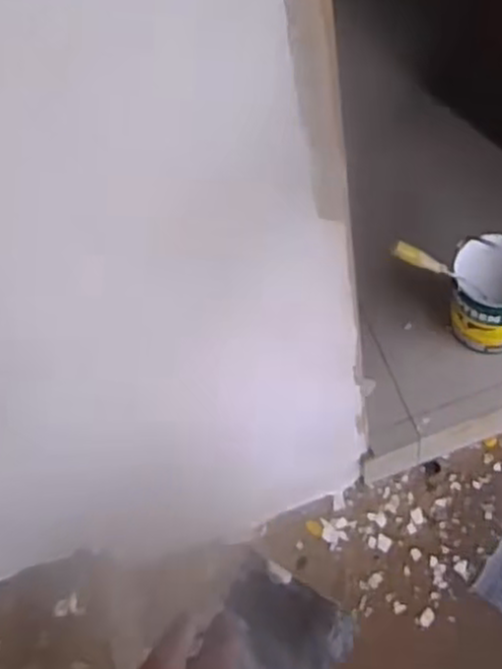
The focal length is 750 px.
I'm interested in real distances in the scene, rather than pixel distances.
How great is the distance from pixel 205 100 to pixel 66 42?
0.26m

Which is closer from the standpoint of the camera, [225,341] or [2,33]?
[2,33]

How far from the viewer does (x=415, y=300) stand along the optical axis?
1583 millimetres

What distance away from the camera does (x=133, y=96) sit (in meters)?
1.25

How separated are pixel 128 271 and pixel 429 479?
74.5cm

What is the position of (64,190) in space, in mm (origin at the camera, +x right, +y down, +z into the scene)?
(-317, -253, 1297)

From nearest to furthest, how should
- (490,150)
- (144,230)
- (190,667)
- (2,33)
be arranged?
(190,667)
(2,33)
(144,230)
(490,150)

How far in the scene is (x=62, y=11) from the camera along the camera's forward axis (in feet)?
3.69

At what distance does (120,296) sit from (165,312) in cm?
9.0

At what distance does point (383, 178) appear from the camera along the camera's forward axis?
1.64 metres

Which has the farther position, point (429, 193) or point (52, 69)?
point (429, 193)

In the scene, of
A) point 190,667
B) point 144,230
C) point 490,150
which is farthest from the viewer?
point 490,150

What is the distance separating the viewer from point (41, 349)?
4.523ft

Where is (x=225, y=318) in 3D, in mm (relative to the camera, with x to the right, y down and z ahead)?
(-46, -39, 1487)

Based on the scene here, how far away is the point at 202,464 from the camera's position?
5.000 ft

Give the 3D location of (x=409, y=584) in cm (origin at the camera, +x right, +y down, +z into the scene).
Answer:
(30.6, 46.2, 149.0)

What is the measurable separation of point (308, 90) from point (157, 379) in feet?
2.95

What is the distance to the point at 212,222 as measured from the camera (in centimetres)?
141.5

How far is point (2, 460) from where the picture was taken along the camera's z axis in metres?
1.41

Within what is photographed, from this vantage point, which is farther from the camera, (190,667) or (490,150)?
(490,150)

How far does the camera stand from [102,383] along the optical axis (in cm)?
142.4

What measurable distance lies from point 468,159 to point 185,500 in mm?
907

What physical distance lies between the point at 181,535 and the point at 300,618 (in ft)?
3.17
